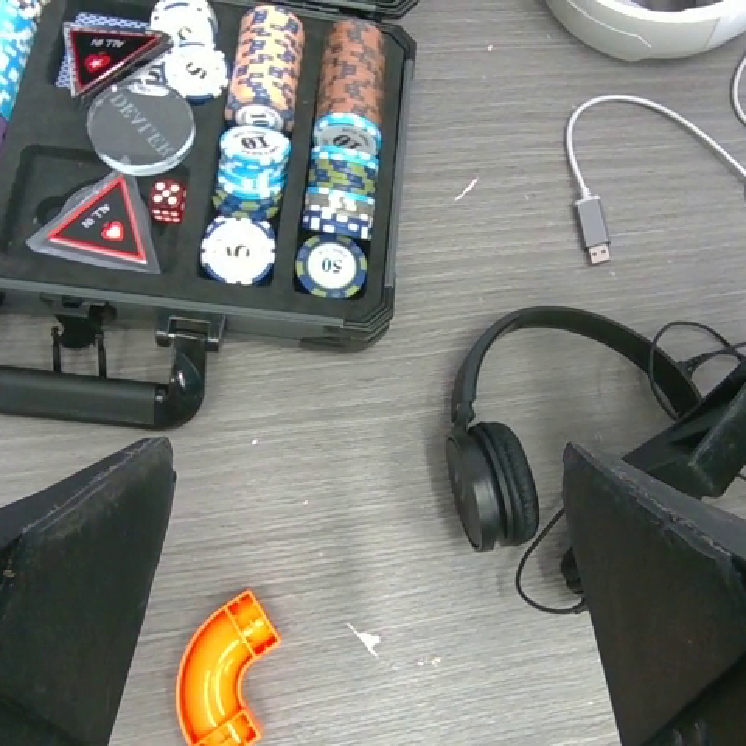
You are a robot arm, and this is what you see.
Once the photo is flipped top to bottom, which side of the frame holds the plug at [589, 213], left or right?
Right

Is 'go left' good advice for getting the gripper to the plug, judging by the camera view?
No

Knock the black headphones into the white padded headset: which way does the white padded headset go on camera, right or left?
Right

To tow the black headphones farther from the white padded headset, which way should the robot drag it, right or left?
Left

